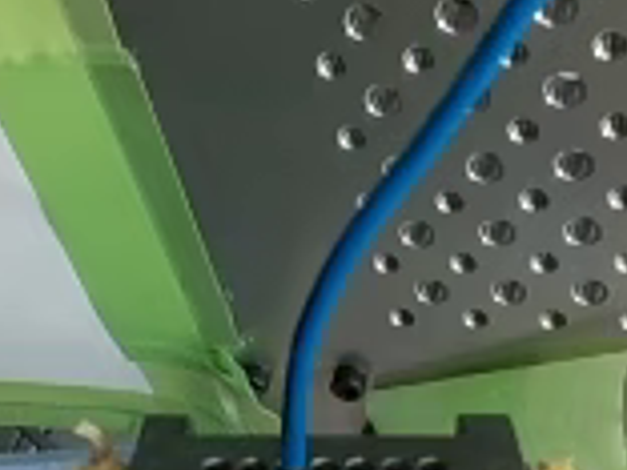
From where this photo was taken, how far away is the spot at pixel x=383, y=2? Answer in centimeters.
26.2 cm.

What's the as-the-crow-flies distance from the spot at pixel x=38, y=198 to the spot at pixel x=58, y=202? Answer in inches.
0.2 in.

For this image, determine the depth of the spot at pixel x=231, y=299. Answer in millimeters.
341 mm.

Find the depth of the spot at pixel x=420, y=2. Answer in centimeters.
26.0 cm.

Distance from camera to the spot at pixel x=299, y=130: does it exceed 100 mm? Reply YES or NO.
YES.

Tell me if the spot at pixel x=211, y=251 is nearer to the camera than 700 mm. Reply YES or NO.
YES.

